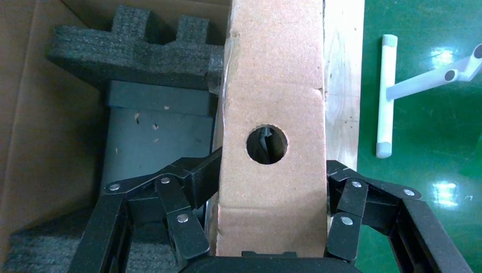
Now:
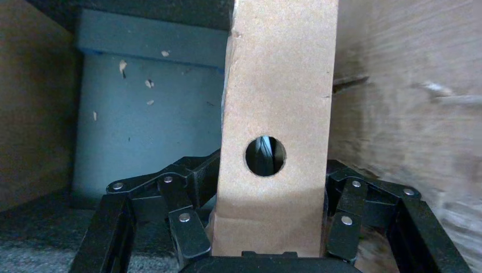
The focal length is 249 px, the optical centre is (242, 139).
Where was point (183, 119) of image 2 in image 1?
[179, 151]
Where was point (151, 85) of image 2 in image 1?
[156, 127]
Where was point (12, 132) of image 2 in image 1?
[62, 163]
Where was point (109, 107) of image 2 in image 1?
[127, 144]
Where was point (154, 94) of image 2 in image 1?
[159, 134]
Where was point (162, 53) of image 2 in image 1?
[165, 107]
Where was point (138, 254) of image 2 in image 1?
[148, 243]
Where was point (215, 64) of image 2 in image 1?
[201, 113]
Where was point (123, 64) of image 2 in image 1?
[137, 114]
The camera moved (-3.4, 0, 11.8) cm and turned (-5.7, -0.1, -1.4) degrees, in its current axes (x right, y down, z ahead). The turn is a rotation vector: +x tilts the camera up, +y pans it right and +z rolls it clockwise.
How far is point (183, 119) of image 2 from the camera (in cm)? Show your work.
In image 1: (179, 151)
Lens distortion: small
With the camera's turn undone = (179, 151) rotated by (5.7, 0.1, 1.4) degrees = (179, 125)
Parallax in y = 125 - 119 = 6 px, too small to triangulate
Depth by eye ≈ 29.5 cm
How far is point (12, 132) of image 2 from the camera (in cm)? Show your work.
In image 1: (62, 163)
Lens distortion: small
With the camera's turn undone = (62, 163) rotated by (5.7, 0.1, 1.4) degrees = (63, 134)
Parallax in x = 63 - 12 = 51 px
Pixels from centre = 63 - 242 = -179 px
Depth = (focal length · move right - pixels from centre · move ahead) / parallax = (249 · (-3.4) - (-179) · 11.8) / 51 = (-846.6 - (-2112.2)) / 51 = 1265.6 / 51 = 24.8 cm
